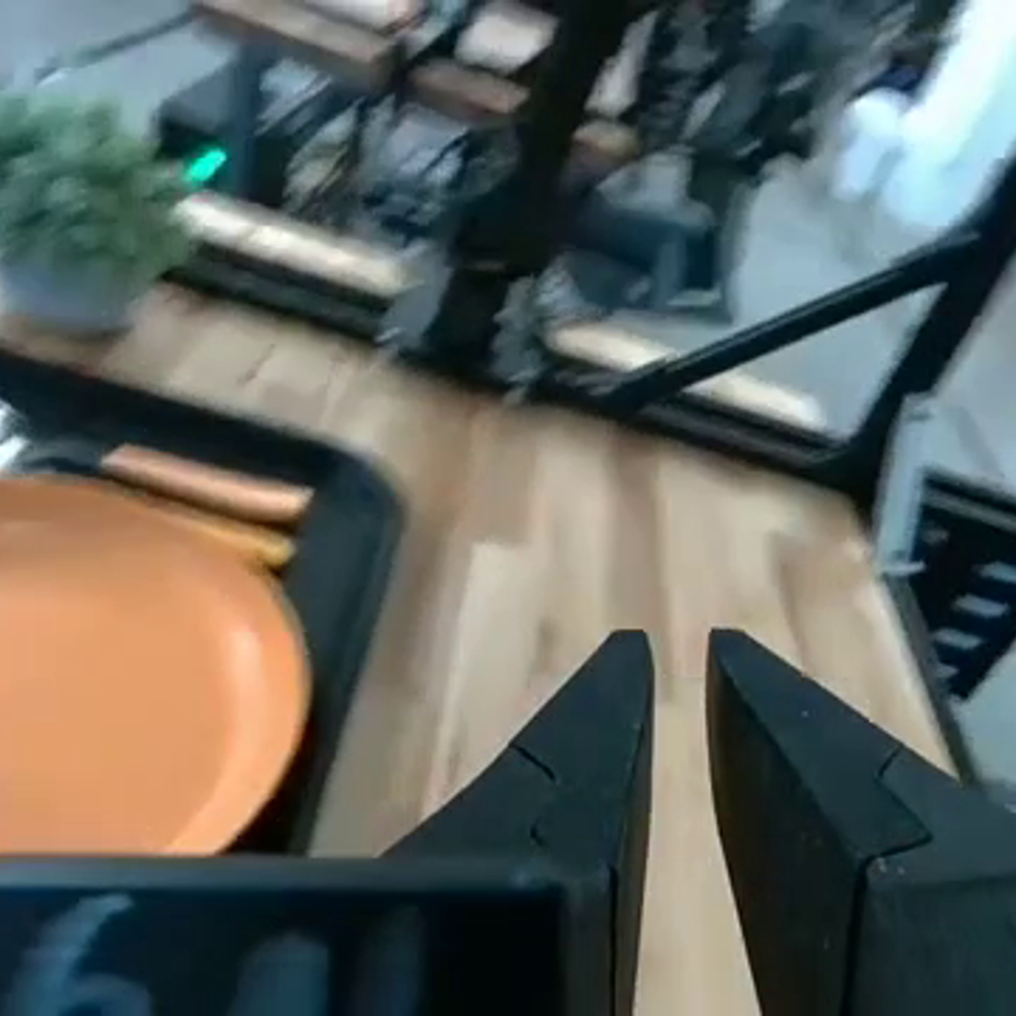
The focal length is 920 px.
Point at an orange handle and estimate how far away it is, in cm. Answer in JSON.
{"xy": [255, 498], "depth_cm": 52.9}
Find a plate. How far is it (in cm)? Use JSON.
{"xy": [7, 673], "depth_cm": 39.3}
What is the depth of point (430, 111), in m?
1.590
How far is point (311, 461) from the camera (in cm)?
56.7
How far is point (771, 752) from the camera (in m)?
0.078
